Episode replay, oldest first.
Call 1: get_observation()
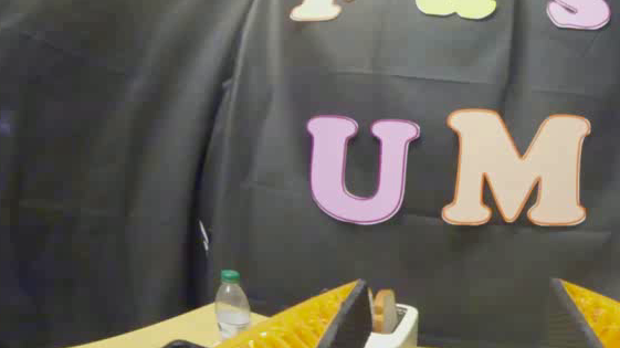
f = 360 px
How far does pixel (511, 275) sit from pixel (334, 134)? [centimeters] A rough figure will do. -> 60cm
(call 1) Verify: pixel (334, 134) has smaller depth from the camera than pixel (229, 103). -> yes
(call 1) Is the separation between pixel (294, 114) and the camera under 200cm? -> yes
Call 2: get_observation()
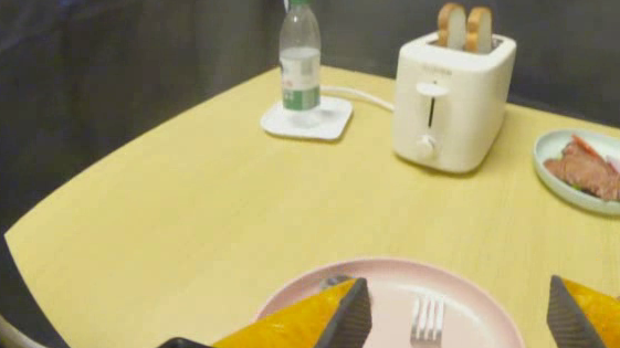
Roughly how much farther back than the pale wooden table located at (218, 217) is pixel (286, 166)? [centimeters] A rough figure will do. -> 7cm
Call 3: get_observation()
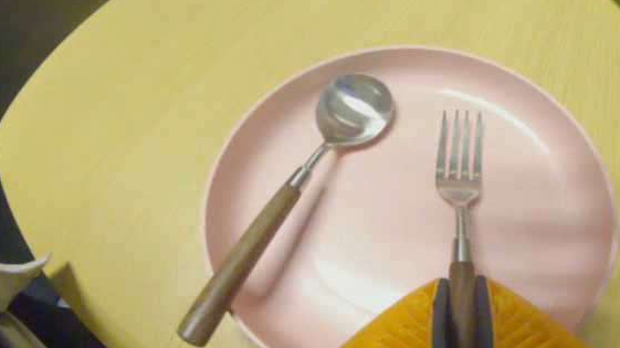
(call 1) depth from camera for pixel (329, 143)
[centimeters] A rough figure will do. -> 95cm
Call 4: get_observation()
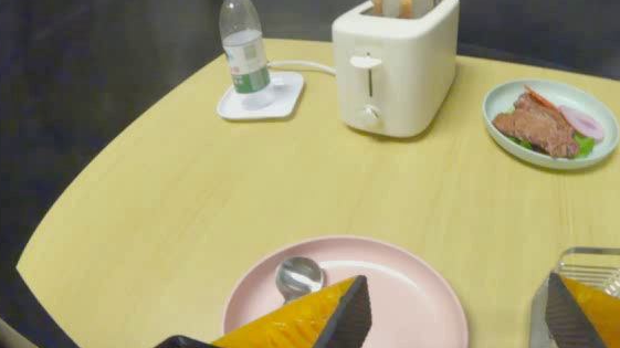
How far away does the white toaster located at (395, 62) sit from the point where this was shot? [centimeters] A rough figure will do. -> 39cm
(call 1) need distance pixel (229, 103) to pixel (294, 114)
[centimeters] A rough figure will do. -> 24cm
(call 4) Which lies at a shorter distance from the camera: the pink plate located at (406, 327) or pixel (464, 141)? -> the pink plate located at (406, 327)
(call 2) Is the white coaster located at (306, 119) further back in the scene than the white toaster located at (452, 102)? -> yes
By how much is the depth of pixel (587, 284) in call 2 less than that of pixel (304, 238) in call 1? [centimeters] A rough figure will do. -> 69cm
